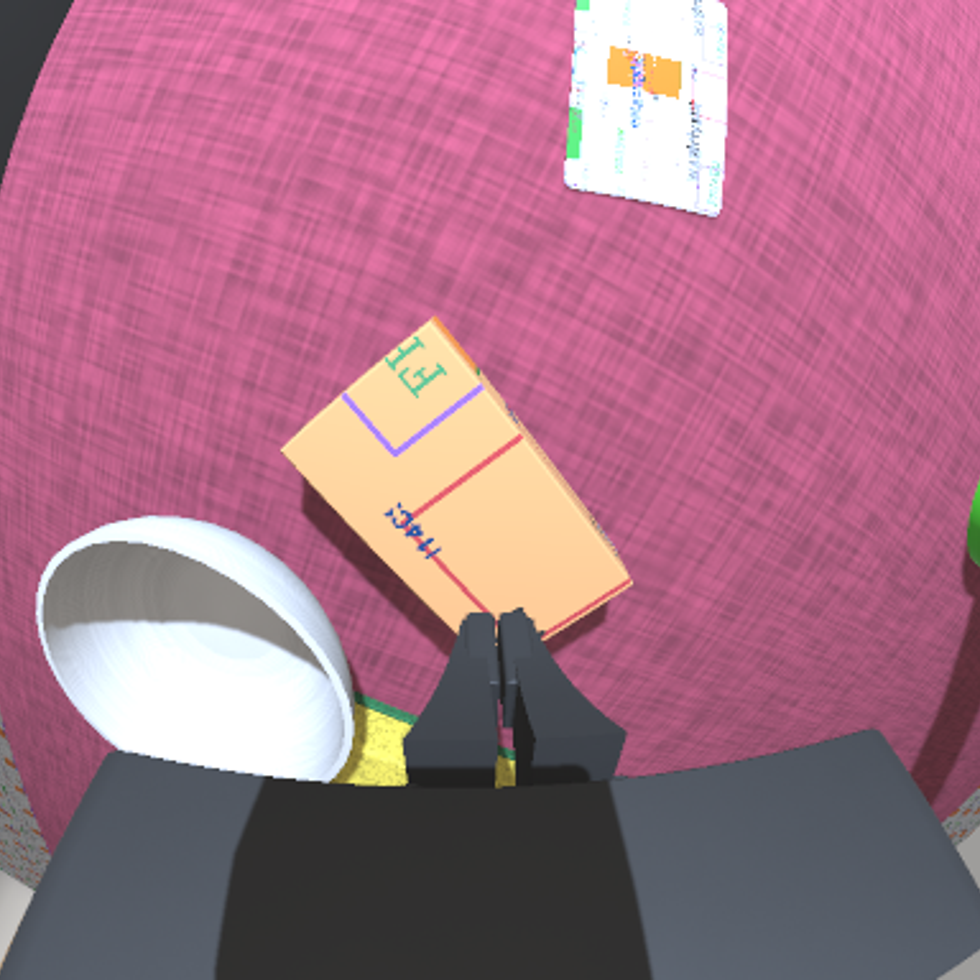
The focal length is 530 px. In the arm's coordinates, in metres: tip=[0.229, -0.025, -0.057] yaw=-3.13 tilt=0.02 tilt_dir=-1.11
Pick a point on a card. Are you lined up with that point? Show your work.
Card: pixel (649, 100)
Spot straight below the gripper: (490, 567)
Offset right in the picture ≈ 0.051 m
Offset up in the picture ≈ 0.151 m
Picture right, in the arm's axes = (cos(yaw), sin(yaw)) = (cos(-3.13), sin(-3.13)) = (-1.000, -0.012)
Picture up, in the arm's axes = (-sin(yaw), cos(yaw)) = (0.012, -1.000)
Move = offset right × picture right + offset up × picture up = 0.051 × (-1.000, -0.012) + 0.151 × (0.012, -1.000) = (-0.049, -0.152) m
Target = tip + move = (0.229, -0.025) + (-0.049, -0.152) = (0.180, -0.177) m
Distance to move = √((-0.049)² + (-0.152)²) = 0.160 m
Lined up (within 0.02 m)? 0.160 ≥ 0.02, so no
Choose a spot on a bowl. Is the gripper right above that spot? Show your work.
Bowl: pixel (197, 649)
Spot straight below the gripper: (490, 567)
Offset right in the picture ≈ -0.128 m
Offset up in the picture ≈ -0.061 m
Picture right, in the arm's axes = (cos(yaw), sin(yaw)) = (cos(-3.13), sin(-3.13)) = (-1.000, -0.012)
Picture up, in the arm's axes = (-sin(yaw), cos(yaw)) = (0.012, -1.000)
Move = offset right × picture right + offset up × picture up = -0.128 × (-1.000, -0.012) + (-0.061) × (0.012, -1.000) = (0.127, 0.063) m
Target = tip + move = (0.229, -0.025) + (0.127, 0.063) = (0.356, 0.038) m
Distance to move = √(0.127² + 0.063²) = 0.142 m
Lined up (within 0.02 m)? 0.142 ≥ 0.02, so no
